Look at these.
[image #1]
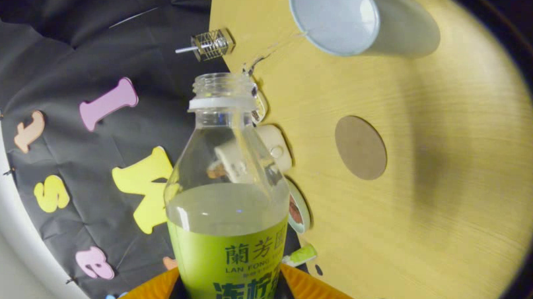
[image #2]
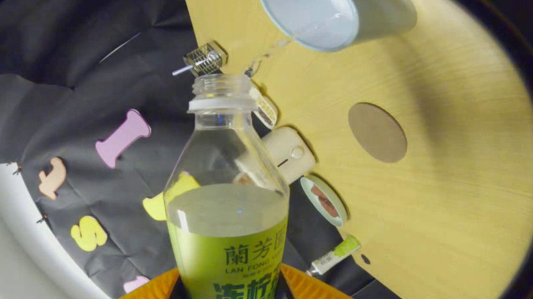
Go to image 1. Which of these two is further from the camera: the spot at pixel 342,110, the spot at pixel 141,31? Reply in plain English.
Checking the spot at pixel 342,110 against the spot at pixel 141,31, the farther from the camera turns out to be the spot at pixel 141,31.

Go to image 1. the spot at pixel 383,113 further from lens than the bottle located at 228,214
yes

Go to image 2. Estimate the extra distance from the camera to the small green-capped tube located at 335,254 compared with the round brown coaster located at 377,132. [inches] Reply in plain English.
The depth of the small green-capped tube located at 335,254 exceeds that of the round brown coaster located at 377,132 by 10 inches.

